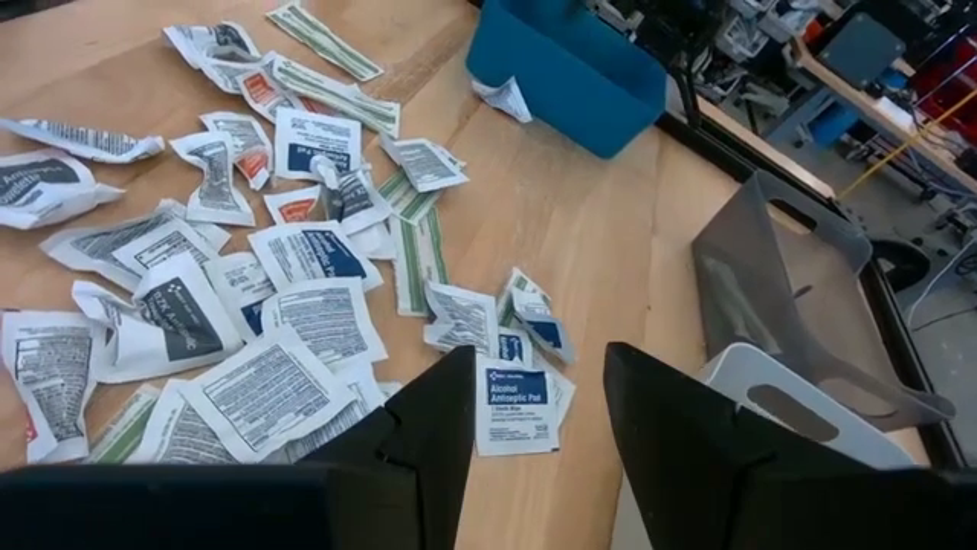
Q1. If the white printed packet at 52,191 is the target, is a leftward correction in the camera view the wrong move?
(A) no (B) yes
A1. A

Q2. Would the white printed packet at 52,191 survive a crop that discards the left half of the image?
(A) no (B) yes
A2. A

